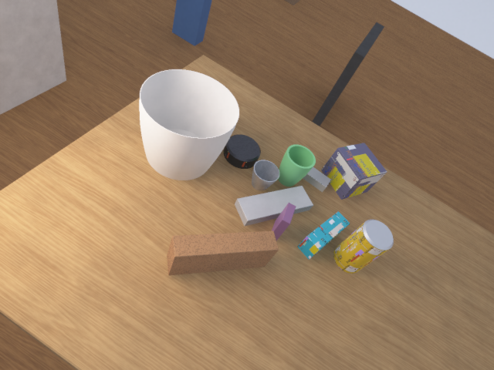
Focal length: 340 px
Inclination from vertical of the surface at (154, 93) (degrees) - 5°
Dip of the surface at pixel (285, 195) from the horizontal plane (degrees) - 0°
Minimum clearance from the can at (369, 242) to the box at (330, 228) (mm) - 18 millimetres
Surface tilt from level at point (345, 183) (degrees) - 90°
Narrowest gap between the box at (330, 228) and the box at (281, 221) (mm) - 46 millimetres
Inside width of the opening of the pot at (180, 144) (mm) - 188 millimetres
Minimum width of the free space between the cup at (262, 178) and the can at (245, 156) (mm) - 19 millimetres
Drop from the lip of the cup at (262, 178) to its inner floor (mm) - 49 millimetres
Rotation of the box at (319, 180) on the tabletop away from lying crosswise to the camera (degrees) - 34°
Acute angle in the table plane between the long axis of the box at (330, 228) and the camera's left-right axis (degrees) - 42°
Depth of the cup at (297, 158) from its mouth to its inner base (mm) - 80 millimetres
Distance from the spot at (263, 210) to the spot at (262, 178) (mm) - 105 millimetres
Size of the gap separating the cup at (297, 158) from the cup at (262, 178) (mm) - 14 millimetres
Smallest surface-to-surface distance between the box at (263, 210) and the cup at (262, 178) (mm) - 13 millimetres
